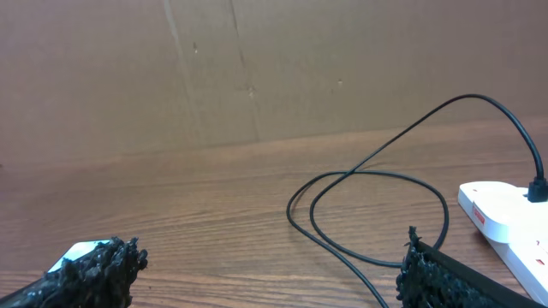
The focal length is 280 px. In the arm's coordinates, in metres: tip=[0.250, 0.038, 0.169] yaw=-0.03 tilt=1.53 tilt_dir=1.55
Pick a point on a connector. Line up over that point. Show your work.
Connector: pixel (537, 195)
Spot straight below the gripper: below the image
Error right in the image ≈ 0.227 m
Error up in the image ≈ 0.143 m
Image right, in the arm's axes = (cos(yaw), sin(yaw)) = (cos(-0.03), sin(-0.03)) = (1.000, -0.030)
Image up, in the arm's axes = (-sin(yaw), cos(yaw)) = (0.030, 1.000)
Move = error right * image right + error up * image up = 0.227 * (1.000, -0.030) + 0.143 * (0.030, 1.000) = (0.231, 0.136) m
Goal = tip + move = (0.250, 0.038) + (0.231, 0.136) = (0.481, 0.174) m
Distance to move = sqrt(0.231^2 + 0.136^2) = 0.268 m
Already lined up (within 0.02 m)? 0.268 >= 0.02, so no
